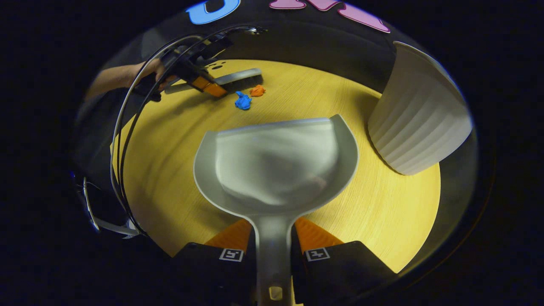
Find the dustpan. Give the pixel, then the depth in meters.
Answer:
(276, 163), 0.174 meters

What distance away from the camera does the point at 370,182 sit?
18.4cm

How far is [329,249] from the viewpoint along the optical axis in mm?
61

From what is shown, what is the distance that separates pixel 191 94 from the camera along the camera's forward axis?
341 mm

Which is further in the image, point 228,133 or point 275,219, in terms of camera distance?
point 228,133

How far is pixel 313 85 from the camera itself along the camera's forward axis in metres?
0.323

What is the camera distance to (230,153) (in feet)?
0.611

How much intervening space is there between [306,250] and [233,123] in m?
0.258

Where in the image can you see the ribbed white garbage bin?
(418, 127)

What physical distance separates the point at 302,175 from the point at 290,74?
0.379 meters

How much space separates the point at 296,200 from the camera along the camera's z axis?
0.146 m

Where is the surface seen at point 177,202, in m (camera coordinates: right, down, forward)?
(-0.164, 0.090, 0.179)

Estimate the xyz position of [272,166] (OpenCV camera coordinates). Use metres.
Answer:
(-0.001, 0.015, 0.173)

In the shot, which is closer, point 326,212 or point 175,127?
point 326,212

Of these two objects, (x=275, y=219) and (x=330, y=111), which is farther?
(x=330, y=111)

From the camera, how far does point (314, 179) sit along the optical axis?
0.155m

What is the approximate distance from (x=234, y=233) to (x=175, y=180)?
0.182 m

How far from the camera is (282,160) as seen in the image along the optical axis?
174 mm

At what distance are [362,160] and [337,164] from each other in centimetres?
9.9
